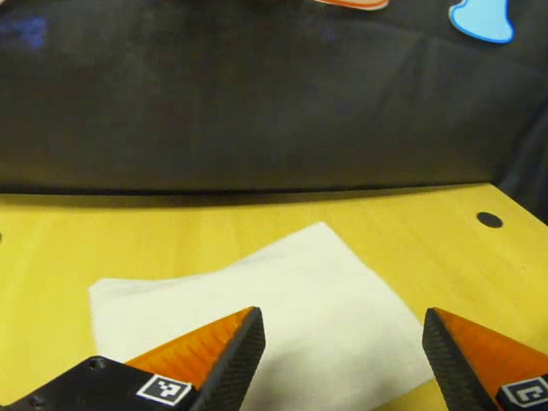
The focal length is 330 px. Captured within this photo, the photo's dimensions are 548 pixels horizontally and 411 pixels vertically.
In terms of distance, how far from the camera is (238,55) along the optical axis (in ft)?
0.97

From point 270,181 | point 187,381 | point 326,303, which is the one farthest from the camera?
point 270,181

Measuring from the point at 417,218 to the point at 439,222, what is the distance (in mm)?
38

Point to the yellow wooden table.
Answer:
(30, 291)

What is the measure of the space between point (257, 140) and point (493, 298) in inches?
14.80

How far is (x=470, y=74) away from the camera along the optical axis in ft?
1.15

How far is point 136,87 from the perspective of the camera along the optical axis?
302 millimetres

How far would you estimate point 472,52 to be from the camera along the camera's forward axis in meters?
0.33

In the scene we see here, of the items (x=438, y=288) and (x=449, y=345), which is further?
(x=438, y=288)

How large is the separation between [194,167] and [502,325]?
0.44m

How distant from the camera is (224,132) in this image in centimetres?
36.3

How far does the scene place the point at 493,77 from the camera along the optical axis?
1.174ft

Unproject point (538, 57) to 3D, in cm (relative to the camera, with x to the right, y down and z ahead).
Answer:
(42.1, -27.5, 33.7)

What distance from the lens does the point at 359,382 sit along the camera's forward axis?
234mm

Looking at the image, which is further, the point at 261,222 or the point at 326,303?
the point at 261,222

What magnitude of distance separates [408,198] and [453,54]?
27.4 cm

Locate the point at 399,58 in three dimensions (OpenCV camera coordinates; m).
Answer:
(0.142, -0.200, 0.323)

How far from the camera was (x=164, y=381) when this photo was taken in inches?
3.37
